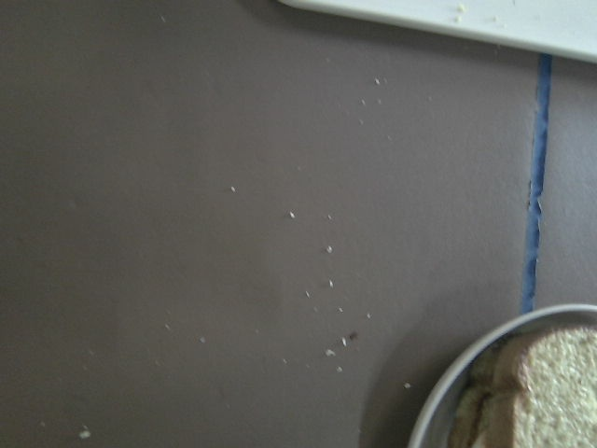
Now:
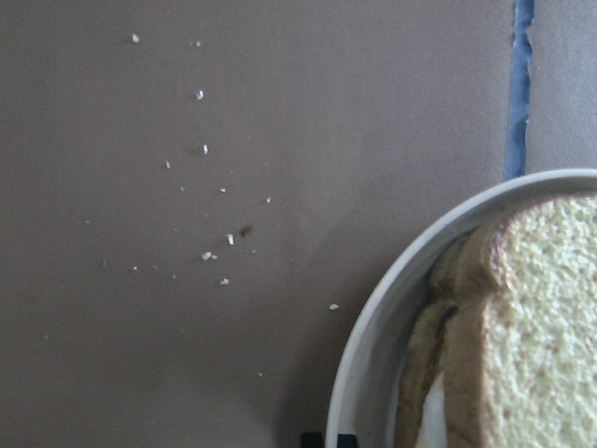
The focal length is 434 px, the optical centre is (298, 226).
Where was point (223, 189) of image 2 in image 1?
[340, 309]
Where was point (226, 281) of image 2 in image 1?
[340, 369]
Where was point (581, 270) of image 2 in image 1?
[571, 377]
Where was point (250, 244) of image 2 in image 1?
[356, 344]
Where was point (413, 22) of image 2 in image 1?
[462, 196]
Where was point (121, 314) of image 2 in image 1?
[276, 390]
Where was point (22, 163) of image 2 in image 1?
[221, 294]
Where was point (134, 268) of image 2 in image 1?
[284, 361]
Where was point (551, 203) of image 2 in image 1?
[554, 335]
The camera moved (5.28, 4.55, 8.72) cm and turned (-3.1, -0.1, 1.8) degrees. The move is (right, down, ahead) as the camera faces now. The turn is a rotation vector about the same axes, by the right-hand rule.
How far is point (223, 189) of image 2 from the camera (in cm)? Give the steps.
Same point in image 1: (340, 309)
Lens distortion: small
With the camera's turn undone = (340, 309) rotated by (3.1, 0.1, -1.8) degrees = (343, 284)
Parallax in x = 343 - 223 = 120 px
Pixels from centre = 343 - 298 = 45 px
Depth = (focal length × move right - pixels from centre × move ahead) / parallax = (434 × 5.28 - 45 × 8.72) / 120 = (2291.52 - 392.4) / 120 = 1899.12 / 120 = 15.8 cm
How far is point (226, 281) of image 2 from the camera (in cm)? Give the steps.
Same point in image 1: (340, 369)
Lens distortion: small
With the camera's turn undone = (340, 369) rotated by (3.1, 0.1, -1.8) degrees = (344, 342)
Parallax in x = 344 - 226 = 118 px
Pixels from centre = 344 - 298 = 46 px
Depth = (focal length × move right - pixels from centre × move ahead) / parallax = (434 × 5.28 - 46 × 8.72) / 118 = (2291.52 - 401.12) / 118 = 1890.4 / 118 = 16.0 cm
